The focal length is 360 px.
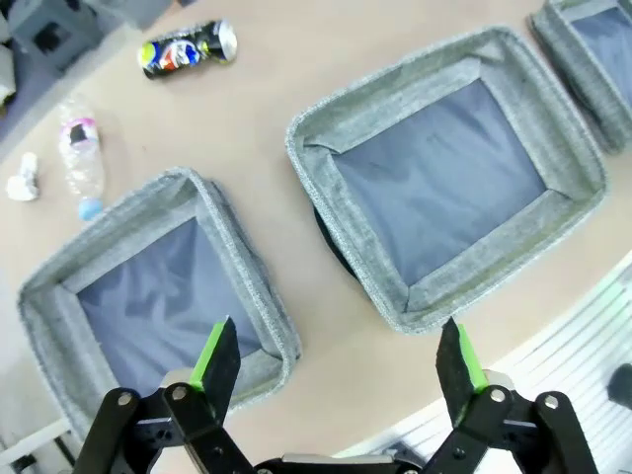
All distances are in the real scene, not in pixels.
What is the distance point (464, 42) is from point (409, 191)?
0.568 ft

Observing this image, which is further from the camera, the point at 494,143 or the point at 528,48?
the point at 494,143

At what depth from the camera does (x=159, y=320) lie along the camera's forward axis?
37.9 centimetres

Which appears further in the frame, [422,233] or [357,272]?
[422,233]

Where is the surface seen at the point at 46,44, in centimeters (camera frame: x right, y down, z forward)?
(-128.3, -92.5, 113.3)

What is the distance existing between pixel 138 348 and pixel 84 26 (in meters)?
1.68

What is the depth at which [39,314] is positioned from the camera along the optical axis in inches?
13.12

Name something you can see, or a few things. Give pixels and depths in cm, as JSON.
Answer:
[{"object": "bottle", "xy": [80, 159], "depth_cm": 35.2}]

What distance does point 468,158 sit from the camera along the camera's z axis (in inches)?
14.41

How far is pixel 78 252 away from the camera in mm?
325

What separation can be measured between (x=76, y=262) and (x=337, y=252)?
0.30 metres

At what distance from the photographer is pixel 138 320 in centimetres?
38.0

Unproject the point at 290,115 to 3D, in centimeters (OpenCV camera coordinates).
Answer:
(-3.3, -14.2, 38.3)

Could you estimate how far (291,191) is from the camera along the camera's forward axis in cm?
38.0

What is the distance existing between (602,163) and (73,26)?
1.89 m

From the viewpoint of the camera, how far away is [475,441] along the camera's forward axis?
74mm

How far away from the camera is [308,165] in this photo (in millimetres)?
361
